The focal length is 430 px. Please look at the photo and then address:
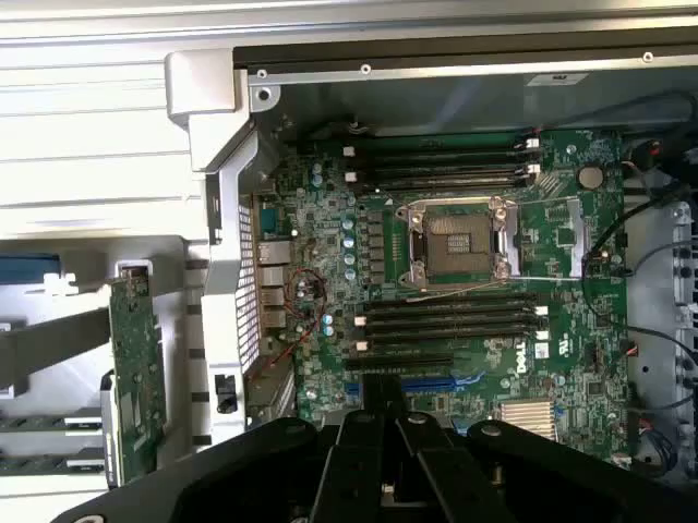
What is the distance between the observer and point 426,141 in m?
0.36

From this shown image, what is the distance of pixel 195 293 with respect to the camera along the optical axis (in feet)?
1.25

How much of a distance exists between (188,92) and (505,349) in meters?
0.31

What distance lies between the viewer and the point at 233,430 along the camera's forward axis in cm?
21.3

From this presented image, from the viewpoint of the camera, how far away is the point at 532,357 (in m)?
0.36

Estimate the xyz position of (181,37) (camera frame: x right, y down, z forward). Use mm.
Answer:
(-147, -202, 374)

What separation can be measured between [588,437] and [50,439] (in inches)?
18.44

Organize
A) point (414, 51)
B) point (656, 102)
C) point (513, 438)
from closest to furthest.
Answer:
point (513, 438) < point (414, 51) < point (656, 102)

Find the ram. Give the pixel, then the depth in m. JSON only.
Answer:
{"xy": [49, 423], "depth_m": 0.362}

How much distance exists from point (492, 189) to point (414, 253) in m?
0.08

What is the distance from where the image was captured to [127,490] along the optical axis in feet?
0.25

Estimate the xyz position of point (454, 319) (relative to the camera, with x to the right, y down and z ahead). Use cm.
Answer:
(8.9, 4.5, 36.1)

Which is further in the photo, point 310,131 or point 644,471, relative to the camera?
point 644,471

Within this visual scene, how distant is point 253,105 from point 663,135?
0.34 meters

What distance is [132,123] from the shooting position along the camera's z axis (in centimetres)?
37.7

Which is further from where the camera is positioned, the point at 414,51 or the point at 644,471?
the point at 644,471

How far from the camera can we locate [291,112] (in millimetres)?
272

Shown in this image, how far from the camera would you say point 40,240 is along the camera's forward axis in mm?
378
